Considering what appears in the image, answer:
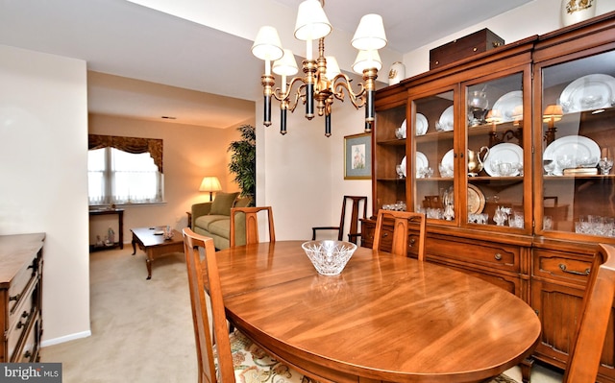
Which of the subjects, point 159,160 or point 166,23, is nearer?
point 166,23

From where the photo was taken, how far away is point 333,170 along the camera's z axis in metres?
3.83

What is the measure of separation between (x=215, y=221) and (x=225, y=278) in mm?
3722

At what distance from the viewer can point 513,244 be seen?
174 centimetres

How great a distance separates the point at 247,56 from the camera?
2195 mm

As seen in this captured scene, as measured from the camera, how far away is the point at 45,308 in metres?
2.19

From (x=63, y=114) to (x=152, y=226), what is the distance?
4.09 metres

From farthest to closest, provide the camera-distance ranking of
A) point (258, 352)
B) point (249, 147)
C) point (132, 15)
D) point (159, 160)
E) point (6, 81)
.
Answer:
point (159, 160)
point (249, 147)
point (6, 81)
point (132, 15)
point (258, 352)

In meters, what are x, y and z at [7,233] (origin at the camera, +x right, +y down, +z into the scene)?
(-2.14, 0.30, 2.06)

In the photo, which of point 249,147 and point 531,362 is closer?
point 531,362

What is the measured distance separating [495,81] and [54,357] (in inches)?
141

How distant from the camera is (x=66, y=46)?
6.69ft

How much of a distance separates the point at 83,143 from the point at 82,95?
370 mm

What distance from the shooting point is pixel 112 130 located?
5492 millimetres

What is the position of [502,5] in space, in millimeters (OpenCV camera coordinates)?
(1430, -1370, 2129)

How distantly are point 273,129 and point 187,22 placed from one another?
1.74 metres

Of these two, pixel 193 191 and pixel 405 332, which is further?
pixel 193 191

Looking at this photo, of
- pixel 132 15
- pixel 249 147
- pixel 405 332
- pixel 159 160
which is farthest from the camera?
pixel 159 160

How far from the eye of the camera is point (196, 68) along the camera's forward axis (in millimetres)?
2449

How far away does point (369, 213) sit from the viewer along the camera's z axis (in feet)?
10.9

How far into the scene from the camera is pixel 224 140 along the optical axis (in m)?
6.66

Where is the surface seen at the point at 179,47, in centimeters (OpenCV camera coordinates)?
(-91, -102, 206)

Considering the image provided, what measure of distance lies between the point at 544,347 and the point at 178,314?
9.05 ft
